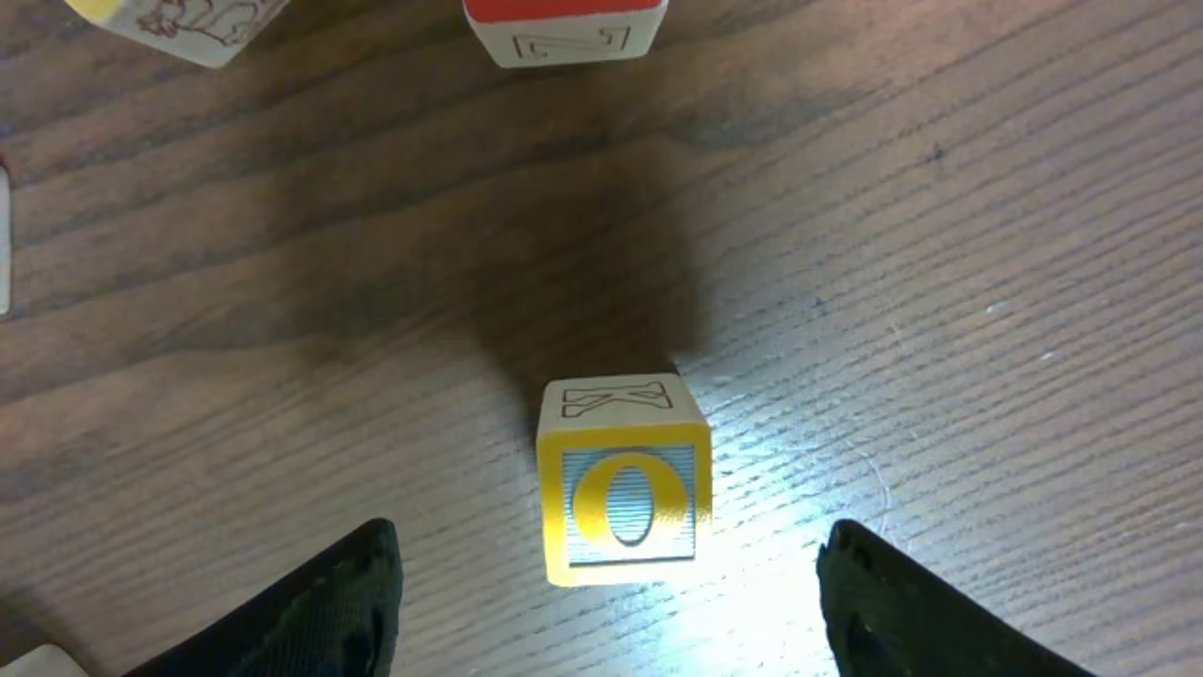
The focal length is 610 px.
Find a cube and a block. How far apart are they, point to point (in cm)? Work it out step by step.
Cube: pixel (202, 29), depth: about 10.1 cm
Block: pixel (624, 431), depth: about 10.2 cm
Gap in the image plane: about 9.7 cm
Depth gap = 10.2 - 10.1 = 0.1 cm
Total distance = sqrt(gap in the image plane^2 + depth gap^2) = sqrt(9.7^2 + 0.1^2) = 9.7 cm
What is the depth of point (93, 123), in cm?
11.5
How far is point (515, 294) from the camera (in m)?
0.13
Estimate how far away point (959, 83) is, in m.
0.12
